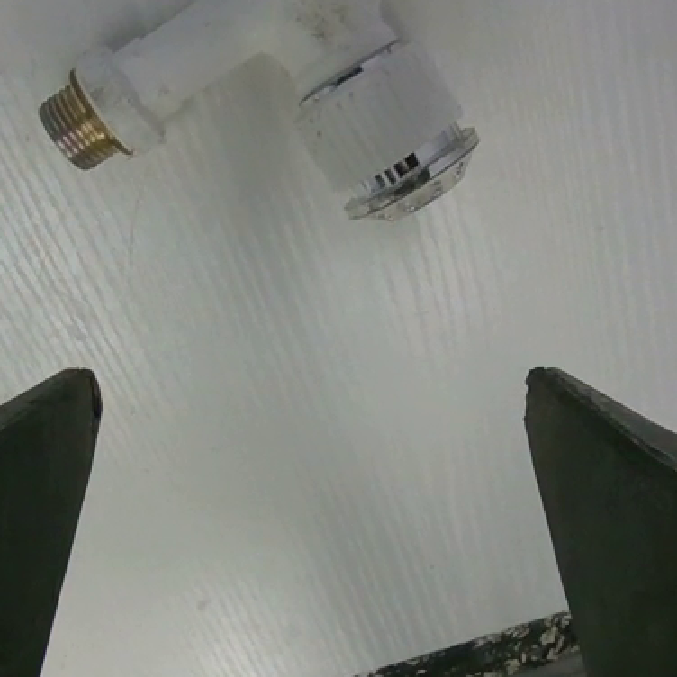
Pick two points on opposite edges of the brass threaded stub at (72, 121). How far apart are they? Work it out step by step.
Real size: about 1.9 cm
Endpoints: (54, 94), (101, 162)
Size in pixels = sqrt((101 - 54)^2 + (162 - 94)^2) = 83 px
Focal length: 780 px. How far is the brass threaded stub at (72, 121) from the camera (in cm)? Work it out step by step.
Depth = focal length * real size / size in pixels = 780 * 1.9 / 83 = 17.9 cm
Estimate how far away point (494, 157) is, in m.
0.221
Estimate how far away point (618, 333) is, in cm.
24.4
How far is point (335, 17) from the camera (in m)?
0.180
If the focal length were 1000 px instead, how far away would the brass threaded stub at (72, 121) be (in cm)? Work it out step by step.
Depth = focal length * real size / size in pixels = 1000 * 1.9 / 83 = 22.9 cm
